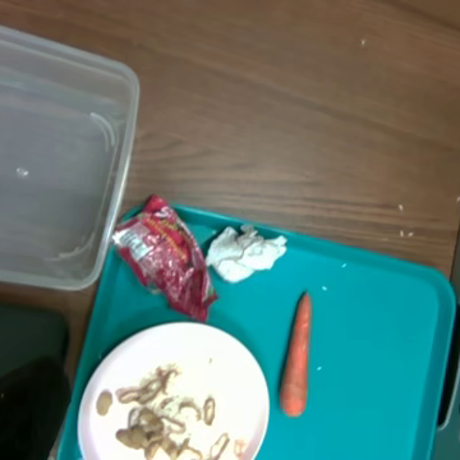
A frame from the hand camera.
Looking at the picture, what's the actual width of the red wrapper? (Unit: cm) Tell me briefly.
I'd estimate 6.7 centimetres.
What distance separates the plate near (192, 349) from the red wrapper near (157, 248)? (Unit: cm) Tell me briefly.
Around 11.0 centimetres.
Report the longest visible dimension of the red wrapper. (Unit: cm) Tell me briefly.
around 12.0 centimetres
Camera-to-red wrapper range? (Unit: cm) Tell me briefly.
It's about 41.1 centimetres away.
